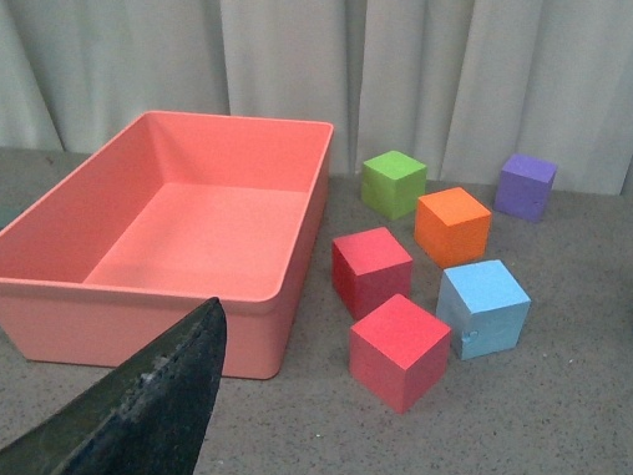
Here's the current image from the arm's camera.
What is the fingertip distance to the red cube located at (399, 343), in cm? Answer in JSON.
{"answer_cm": 29.2}
